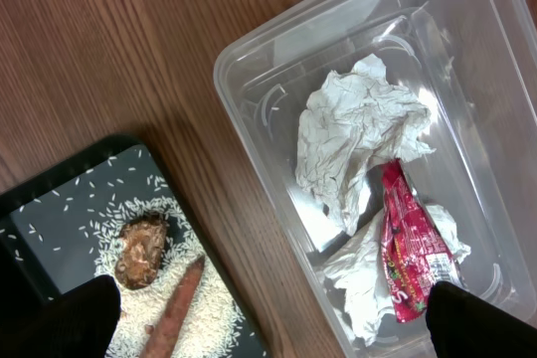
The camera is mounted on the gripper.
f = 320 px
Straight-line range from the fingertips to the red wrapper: 9 inches.
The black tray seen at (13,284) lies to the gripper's left.
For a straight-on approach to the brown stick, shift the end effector 4 inches left and 7 inches down.
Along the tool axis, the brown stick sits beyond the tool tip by 5 inches.
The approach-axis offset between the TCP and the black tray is 6 inches.
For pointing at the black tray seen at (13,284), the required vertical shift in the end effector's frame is down.
